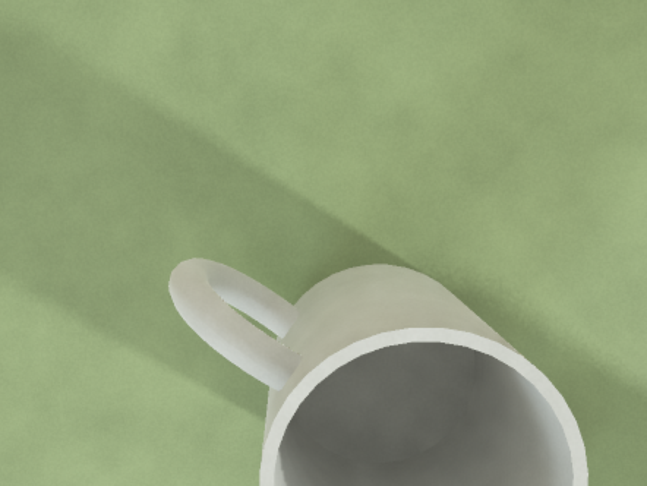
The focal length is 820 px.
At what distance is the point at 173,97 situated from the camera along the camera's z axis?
0.850 ft

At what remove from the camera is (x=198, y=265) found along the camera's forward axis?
0.21m

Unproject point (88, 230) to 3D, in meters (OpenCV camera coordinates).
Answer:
(-0.077, -0.004, 0.263)

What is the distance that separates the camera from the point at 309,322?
21.7 centimetres

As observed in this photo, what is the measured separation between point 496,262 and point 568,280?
2.4 cm

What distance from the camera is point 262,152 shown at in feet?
0.86

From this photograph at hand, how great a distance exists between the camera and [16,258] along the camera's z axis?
263 millimetres

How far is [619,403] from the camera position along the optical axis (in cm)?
27.5

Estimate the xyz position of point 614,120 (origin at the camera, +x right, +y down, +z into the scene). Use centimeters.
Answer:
(9.0, -3.8, 26.5)

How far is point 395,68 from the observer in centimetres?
26.1

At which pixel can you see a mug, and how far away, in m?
(398,445), 0.270 m

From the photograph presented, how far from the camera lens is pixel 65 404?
26.8 cm
